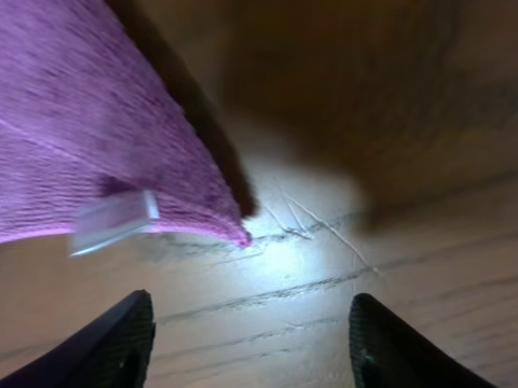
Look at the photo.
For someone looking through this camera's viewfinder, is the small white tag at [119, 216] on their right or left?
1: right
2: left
2: left
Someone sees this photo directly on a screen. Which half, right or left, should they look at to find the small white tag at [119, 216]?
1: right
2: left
2: left
